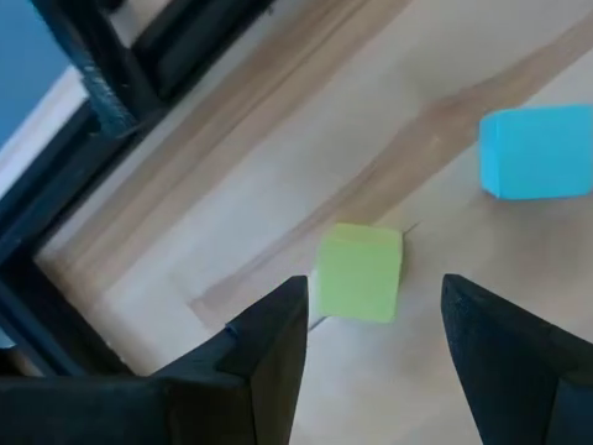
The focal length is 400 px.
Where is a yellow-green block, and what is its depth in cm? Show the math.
Pixel: (358, 258)
Edges: (317, 267), (399, 277)
Apparent size = sqrt((399 - 317)^2 + (277 - 267)^2) = 83 px
Actual size: about 3.0 cm
Depth = focal length * actual size / apparent size = 400 * 3.0 / 83 = 14.5 cm
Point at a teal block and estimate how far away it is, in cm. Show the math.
Pixel: (536, 144)
Edges: (536, 108), (540, 198)
Apparent size = sqrt((540 - 536)^2 + (198 - 108)^2) = 90 px
Actual size: about 2.9 cm
Depth = focal length * actual size / apparent size = 400 * 2.9 / 90 = 12.9 cm
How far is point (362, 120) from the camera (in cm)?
16.2
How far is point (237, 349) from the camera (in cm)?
6.6
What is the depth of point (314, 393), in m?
0.189
